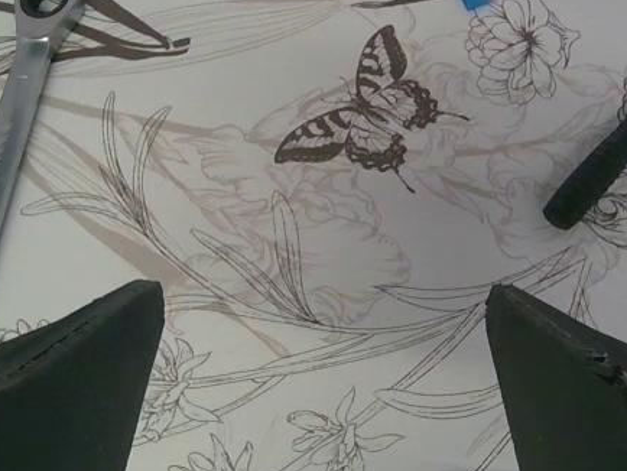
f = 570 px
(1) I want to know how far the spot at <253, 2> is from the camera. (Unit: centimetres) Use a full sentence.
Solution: The estimated depth of the spot at <253, 2> from the camera is 29.3 centimetres.
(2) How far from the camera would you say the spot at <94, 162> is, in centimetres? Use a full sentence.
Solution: Looking through the camera, the spot at <94, 162> is about 27.3 centimetres away.
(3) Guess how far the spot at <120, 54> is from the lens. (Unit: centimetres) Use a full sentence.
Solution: From the viewpoint of this photo, the spot at <120, 54> is 29.0 centimetres away.
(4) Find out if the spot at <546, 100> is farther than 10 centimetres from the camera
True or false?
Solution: true
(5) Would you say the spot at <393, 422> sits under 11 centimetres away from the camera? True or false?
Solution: false
